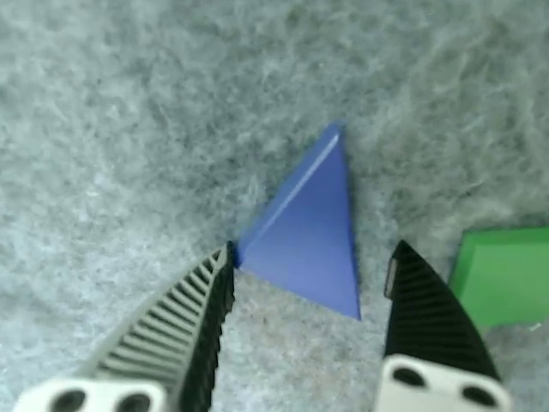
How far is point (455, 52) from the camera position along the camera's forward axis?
93 millimetres

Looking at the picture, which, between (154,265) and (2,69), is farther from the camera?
(154,265)

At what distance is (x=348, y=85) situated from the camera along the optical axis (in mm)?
95

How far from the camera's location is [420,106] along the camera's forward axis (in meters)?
0.100

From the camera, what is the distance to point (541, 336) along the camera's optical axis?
152 millimetres

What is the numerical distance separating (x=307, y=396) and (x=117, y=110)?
13.1 centimetres

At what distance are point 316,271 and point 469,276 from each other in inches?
1.96

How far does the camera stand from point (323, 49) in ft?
0.297

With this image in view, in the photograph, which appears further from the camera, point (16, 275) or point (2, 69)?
point (16, 275)

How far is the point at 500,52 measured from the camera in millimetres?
94

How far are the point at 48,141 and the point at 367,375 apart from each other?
138 millimetres

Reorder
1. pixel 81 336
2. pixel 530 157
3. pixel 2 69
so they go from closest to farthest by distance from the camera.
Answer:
pixel 2 69
pixel 530 157
pixel 81 336

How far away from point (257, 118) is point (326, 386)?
114 millimetres

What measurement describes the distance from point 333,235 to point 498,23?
66 millimetres

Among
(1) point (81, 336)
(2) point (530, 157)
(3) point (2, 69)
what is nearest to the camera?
(3) point (2, 69)

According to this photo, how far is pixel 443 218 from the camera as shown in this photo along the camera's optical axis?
0.388 feet

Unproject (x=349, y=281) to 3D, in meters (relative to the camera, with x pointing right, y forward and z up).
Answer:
(0.024, 0.122, -0.023)

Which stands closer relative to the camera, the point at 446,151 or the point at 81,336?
the point at 446,151

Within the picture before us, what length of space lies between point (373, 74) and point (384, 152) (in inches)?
0.84

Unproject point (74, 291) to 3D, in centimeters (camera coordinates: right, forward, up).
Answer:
(-6.2, 12.1, -2.6)

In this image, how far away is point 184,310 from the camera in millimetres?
95

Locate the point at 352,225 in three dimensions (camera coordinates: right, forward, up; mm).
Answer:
(24, 116, -5)

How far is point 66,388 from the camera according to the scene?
0.235 feet
